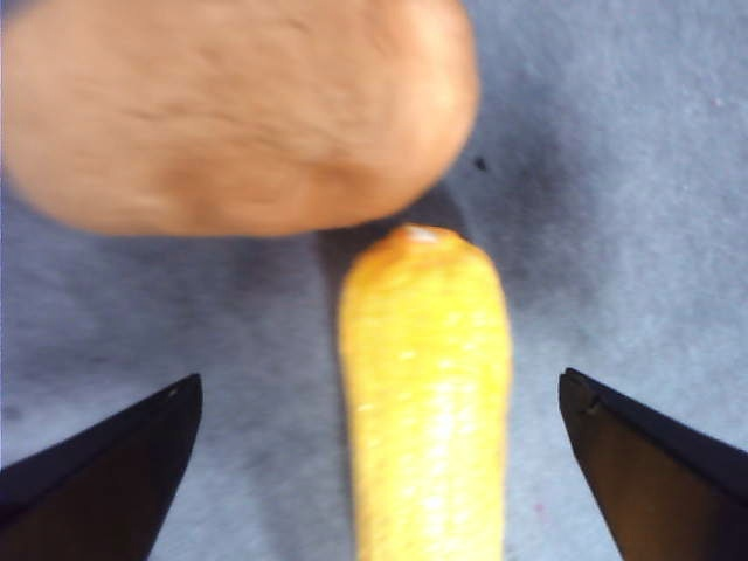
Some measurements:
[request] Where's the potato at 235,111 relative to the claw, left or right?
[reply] I'm going with left.
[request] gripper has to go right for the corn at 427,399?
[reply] Yes
